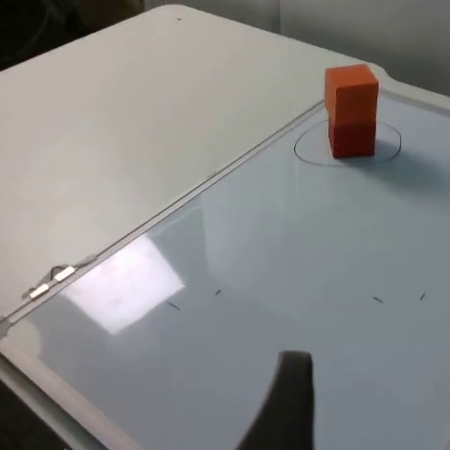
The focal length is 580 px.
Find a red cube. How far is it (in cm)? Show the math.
Location: (352, 136)
Endpoints: (330, 139), (374, 139)
Apparent span = 374 − 330 = 44 px
Actual span ≈ 5.3 cm
Depth = focal length × actual span ÷ apparent span = 580 × 5.3 ÷ 44 = 69.9 cm
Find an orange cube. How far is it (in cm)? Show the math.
Location: (350, 89)
Endpoints: (351, 66), (351, 123)
Apparent span = 123 − 66 = 57 px
Actual span ≈ 6.5 cm
Depth = focal length × actual span ÷ apparent span = 580 × 6.5 ÷ 57 = 66.1 cm
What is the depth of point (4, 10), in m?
2.99
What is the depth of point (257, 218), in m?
0.63
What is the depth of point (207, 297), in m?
0.55
